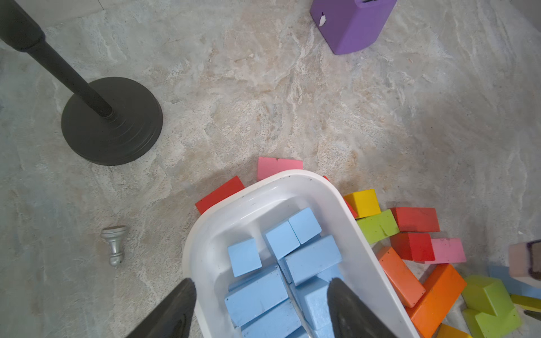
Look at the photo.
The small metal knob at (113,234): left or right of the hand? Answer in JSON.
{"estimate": "left"}
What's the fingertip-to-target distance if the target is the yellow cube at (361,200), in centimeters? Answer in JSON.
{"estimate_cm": 18.5}
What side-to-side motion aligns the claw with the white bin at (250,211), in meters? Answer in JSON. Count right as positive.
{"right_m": -0.015}
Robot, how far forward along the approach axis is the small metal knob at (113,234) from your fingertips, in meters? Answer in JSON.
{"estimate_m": 0.086}
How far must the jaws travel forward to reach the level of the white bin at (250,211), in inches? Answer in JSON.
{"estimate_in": 5.0}
